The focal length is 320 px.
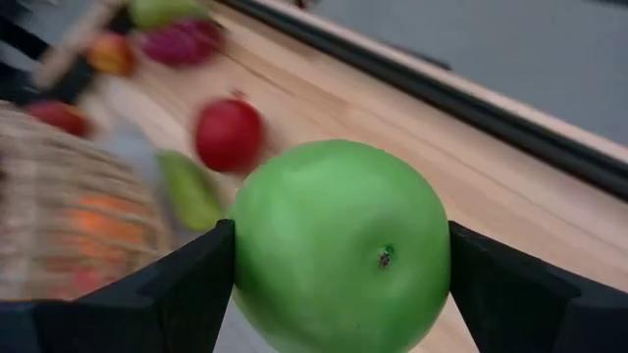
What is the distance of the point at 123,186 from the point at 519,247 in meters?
0.33

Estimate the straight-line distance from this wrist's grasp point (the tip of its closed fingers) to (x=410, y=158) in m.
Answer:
0.22

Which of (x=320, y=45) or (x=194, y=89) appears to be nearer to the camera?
(x=320, y=45)

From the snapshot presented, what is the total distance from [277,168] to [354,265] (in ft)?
0.12

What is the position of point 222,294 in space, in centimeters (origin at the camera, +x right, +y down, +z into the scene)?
(-2.5, 3.3, 8.9)

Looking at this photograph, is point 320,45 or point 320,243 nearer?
point 320,243

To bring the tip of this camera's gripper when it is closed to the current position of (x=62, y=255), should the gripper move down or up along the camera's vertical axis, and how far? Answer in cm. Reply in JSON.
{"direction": "down", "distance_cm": 3.0}

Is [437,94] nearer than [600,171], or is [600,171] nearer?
[600,171]

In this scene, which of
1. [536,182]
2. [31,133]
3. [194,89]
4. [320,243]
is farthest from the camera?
[194,89]

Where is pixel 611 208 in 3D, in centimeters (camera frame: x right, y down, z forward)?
(22.8, 2.3, 23.9)

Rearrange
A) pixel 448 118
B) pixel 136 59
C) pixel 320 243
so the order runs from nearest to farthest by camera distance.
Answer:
pixel 320 243
pixel 448 118
pixel 136 59

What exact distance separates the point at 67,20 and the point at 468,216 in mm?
823

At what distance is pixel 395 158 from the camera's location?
0.10m

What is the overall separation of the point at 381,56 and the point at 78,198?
0.996ft

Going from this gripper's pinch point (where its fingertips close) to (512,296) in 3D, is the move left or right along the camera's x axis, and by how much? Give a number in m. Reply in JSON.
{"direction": "right", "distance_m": 0.035}

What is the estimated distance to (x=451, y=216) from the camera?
0.28 meters

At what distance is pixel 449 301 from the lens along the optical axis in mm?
257

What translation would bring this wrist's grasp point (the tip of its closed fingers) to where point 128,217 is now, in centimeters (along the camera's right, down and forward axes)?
(-15.5, 1.2, 14.0)

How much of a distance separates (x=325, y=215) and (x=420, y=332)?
0.04 meters

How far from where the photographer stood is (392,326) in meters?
0.08

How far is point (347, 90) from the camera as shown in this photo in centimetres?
35.7

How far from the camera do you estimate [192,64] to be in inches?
18.10

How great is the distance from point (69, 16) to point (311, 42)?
589 mm

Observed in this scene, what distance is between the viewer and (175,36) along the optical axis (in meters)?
0.43

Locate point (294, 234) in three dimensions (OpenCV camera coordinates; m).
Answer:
(-0.004, 0.015, 0.083)

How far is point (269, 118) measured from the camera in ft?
1.25

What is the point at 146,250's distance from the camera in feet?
0.84
